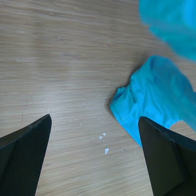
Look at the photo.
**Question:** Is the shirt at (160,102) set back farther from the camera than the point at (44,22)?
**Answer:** Yes

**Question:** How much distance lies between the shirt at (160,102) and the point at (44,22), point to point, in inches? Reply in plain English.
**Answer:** Taking depth into account, the shirt at (160,102) and the point at (44,22) are 10.6 inches apart.

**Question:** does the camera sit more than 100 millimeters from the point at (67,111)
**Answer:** Yes

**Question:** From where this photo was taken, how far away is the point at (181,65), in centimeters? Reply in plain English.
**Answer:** The z-distance from the camera to the point at (181,65) is 38.4 centimeters.

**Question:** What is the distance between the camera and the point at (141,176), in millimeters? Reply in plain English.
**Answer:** Looking through the camera, the point at (141,176) is about 441 millimeters away.

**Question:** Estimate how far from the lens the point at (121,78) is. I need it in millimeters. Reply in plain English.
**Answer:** Seen from the camera, the point at (121,78) lies at a depth of 323 millimeters.

